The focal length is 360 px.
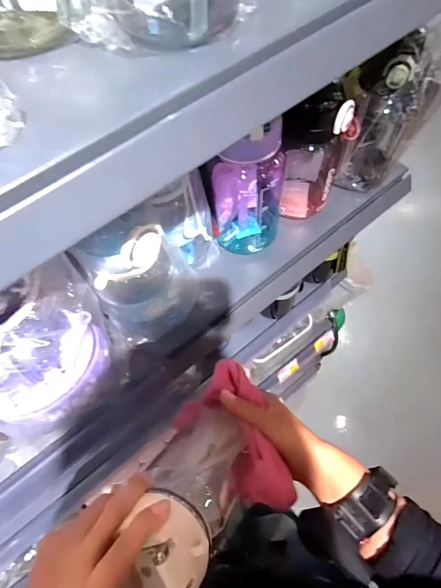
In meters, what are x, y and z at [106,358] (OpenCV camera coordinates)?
(-0.117, 0.066, 0.374)

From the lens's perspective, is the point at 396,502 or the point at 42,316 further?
the point at 396,502

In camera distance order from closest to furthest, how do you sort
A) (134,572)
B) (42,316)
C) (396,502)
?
(134,572) < (42,316) < (396,502)

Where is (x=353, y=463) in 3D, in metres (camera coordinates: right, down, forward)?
(0.129, 0.165, 0.354)

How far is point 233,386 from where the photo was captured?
0.379 meters

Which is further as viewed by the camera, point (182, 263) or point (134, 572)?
point (182, 263)

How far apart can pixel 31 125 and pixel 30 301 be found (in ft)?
0.401

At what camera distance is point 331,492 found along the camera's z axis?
1.129ft

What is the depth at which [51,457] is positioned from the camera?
407 mm

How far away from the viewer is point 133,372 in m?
0.430

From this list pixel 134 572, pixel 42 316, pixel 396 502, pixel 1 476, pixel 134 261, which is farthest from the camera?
pixel 1 476

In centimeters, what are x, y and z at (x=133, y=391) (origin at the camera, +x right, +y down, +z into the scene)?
(-10.2, 11.4, 43.0)

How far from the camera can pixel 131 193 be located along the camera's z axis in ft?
0.637

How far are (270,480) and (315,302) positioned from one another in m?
0.514

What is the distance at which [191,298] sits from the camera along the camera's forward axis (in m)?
0.463

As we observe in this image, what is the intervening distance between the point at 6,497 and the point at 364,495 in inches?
14.49

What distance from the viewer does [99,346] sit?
0.364 metres

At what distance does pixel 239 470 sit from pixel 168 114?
1.013 ft

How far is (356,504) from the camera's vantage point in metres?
0.334

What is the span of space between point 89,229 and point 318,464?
30.0cm

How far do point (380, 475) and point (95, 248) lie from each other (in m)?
0.334

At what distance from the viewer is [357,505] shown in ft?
1.093

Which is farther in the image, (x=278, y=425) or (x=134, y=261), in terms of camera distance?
(x=278, y=425)
